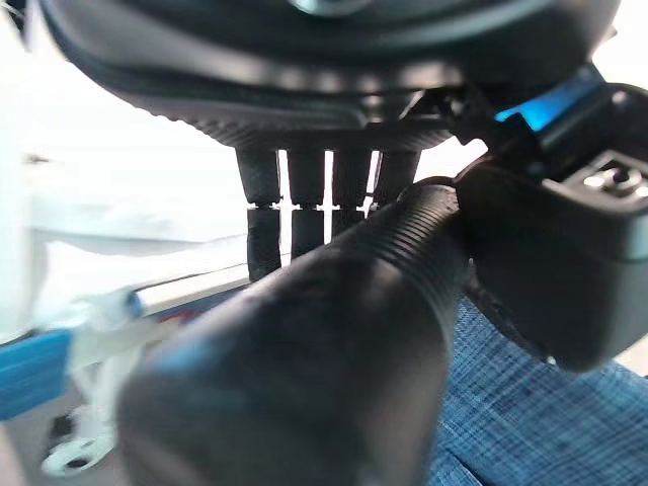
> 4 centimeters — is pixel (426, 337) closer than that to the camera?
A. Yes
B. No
B
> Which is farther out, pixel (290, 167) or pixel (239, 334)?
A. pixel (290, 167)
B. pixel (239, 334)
A
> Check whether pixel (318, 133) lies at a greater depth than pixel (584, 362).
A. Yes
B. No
A
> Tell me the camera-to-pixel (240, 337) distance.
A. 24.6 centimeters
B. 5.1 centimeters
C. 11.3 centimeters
B
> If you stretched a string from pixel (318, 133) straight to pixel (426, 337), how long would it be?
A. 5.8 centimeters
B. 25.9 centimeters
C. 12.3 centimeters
A
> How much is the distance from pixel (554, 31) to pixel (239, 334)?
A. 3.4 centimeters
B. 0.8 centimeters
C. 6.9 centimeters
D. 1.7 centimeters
C
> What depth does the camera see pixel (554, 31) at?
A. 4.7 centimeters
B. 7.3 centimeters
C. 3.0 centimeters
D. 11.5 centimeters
A
